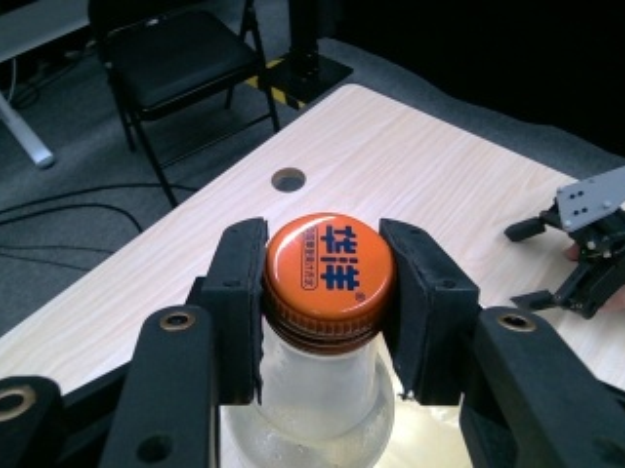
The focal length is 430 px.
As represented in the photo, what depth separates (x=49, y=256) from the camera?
1332 millimetres

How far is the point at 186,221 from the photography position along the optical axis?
57.1 cm

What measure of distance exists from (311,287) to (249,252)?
0.015 meters

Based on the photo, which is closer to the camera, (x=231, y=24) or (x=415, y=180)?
(x=415, y=180)

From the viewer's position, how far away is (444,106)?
5.243ft

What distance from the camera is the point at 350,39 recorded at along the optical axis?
1771mm

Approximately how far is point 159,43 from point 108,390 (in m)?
1.422

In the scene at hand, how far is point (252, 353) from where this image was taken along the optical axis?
0.078 meters

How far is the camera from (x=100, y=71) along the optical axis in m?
1.987

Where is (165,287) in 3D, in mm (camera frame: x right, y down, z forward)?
(-181, 66, 509)

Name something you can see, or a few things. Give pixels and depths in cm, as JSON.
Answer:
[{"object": "orange cap", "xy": [327, 270], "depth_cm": 8.9}]

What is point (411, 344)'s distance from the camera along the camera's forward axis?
83 millimetres

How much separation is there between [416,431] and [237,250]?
12.35 inches

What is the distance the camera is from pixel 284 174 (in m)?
0.620

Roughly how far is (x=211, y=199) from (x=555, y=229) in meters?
0.450

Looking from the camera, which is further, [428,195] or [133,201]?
[133,201]

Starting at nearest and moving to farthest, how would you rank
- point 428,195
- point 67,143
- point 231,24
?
point 428,195
point 67,143
point 231,24

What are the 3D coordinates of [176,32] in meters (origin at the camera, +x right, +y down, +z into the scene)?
(-0.429, -0.638, 1.309)
